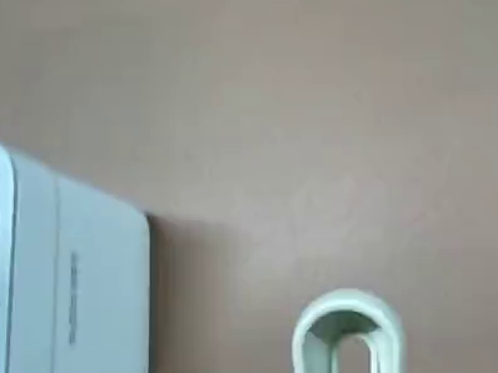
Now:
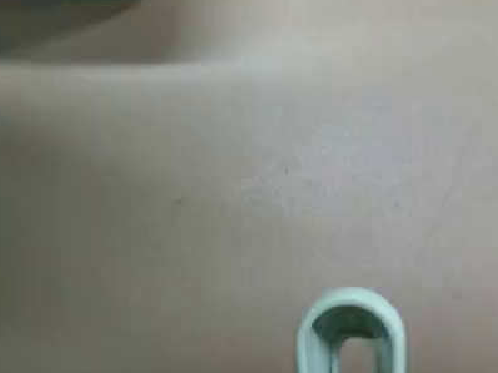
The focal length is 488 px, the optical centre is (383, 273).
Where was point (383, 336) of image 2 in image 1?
moved
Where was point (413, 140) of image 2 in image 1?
out of view
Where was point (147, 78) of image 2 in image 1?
out of view
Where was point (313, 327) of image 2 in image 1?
moved
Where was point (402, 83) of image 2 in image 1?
out of view
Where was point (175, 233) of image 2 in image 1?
out of view
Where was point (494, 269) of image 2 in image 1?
out of view
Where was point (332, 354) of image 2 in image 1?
moved
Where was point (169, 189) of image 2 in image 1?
out of view
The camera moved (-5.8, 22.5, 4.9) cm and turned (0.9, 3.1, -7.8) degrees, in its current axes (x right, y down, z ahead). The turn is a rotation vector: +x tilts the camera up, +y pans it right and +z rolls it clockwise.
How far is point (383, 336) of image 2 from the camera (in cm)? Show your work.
In image 1: it moved, so can't triangulate
Depth by eye: about 13.5 cm
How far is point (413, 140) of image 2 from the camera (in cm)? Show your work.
In image 1: out of view, so can't triangulate
Depth by eye: about 24.9 cm
